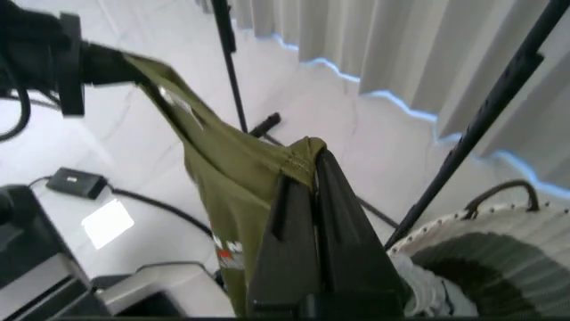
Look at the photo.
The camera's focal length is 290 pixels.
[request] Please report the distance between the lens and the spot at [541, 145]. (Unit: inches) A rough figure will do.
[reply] Around 40 in
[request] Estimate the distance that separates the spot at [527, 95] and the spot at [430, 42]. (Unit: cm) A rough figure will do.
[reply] Around 37 cm
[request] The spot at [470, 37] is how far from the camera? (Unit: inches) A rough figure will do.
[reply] Around 39 in
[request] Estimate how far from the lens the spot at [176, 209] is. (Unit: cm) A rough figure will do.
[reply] Around 111 cm
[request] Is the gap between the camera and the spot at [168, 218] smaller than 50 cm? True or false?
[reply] False
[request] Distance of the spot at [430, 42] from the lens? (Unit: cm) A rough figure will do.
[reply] Around 108 cm
